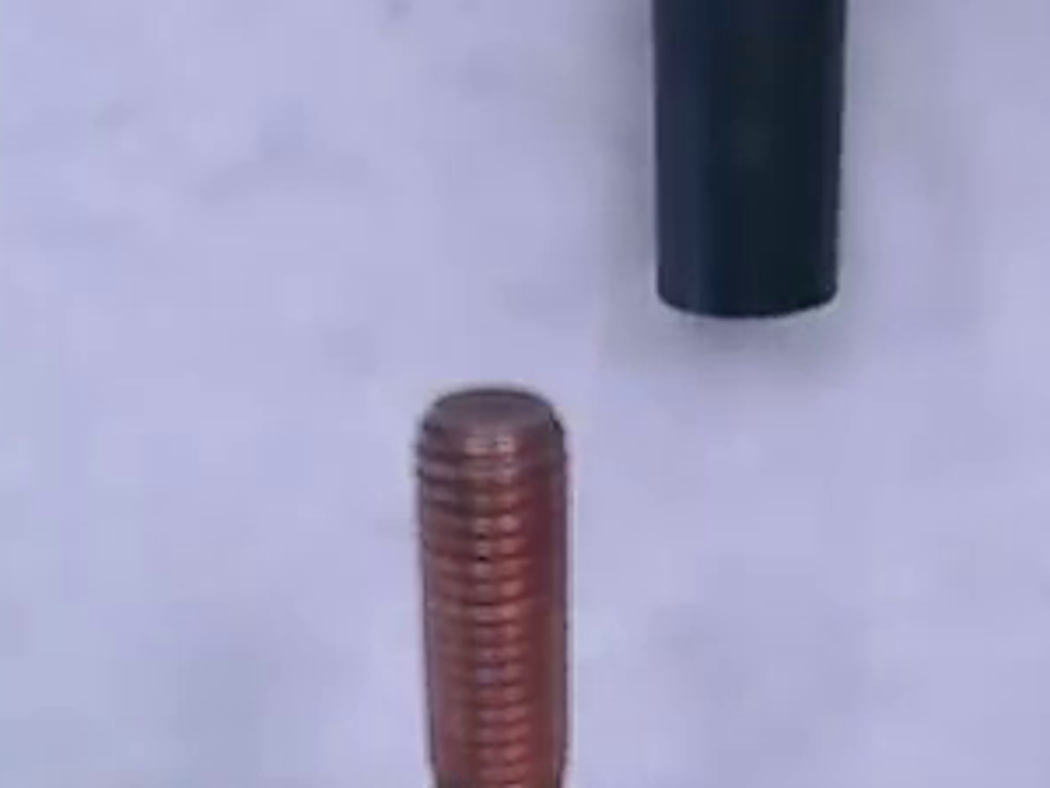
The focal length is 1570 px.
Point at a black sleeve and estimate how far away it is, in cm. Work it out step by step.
Position in the image: (743, 117)
Endpoints: (652, 119), (841, 119)
Size in the image = 841 - 652 = 189 px
Physical size ≈ 1.8 cm
Depth = focal length · physical size / size in the image = 1570 · 1.8 / 189 = 15.0 cm
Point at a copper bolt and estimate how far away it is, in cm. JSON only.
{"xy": [491, 639], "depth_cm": 10.5}
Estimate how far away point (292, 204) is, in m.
0.160
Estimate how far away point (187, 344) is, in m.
0.165
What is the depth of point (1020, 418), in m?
0.176
